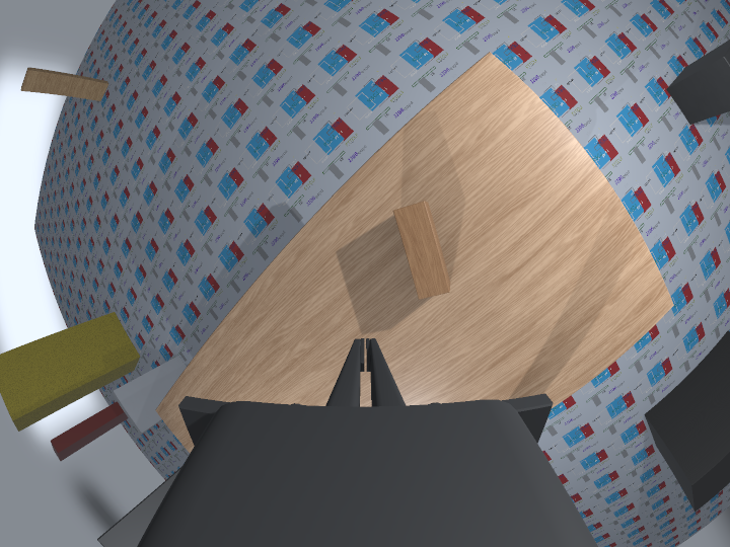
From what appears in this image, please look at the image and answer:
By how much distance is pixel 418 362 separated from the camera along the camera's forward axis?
20.11 inches

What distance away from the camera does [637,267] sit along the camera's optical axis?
0.37 meters

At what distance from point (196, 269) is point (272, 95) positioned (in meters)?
1.16

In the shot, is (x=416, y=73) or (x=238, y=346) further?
(x=416, y=73)

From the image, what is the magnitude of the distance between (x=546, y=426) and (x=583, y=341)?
1.30m

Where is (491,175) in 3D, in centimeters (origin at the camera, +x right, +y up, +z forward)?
(19.1, 14.8, 42.0)

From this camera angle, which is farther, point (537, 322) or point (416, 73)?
point (416, 73)

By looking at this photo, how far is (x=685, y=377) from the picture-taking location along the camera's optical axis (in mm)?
992

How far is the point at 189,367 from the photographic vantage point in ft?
2.30

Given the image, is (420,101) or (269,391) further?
(420,101)

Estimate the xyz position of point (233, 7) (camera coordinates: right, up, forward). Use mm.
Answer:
(-868, 1759, 1344)

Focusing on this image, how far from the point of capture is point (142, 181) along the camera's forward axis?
5.926ft

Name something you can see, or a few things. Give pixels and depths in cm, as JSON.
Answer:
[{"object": "block", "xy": [423, 249], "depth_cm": 40.9}]

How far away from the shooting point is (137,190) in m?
1.84

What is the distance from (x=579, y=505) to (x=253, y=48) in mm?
3645

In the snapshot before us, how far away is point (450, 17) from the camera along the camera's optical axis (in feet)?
3.49

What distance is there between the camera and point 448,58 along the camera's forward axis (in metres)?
1.12

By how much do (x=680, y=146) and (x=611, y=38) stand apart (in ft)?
2.08
